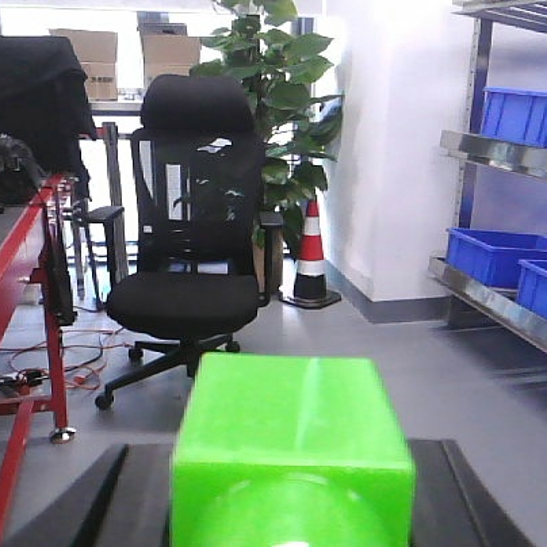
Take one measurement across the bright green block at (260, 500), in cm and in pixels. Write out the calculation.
Real size ≈ 3.1 cm
Edges: (171, 500), (413, 502)
Apparent size = √((413 − 171)² + (502 − 500)²) = 242 px
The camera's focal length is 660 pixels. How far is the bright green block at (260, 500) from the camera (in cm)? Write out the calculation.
Depth = focal length × real size / apparent size = 660 × 3.1 / 242 = 8.5 cm
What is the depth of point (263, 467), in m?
0.083
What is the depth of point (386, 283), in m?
2.898
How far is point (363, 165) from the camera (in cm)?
290.9
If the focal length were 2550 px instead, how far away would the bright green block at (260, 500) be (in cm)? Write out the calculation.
Depth = focal length × real size / apparent size = 2550 × 3.1 / 242 = 32.7 cm
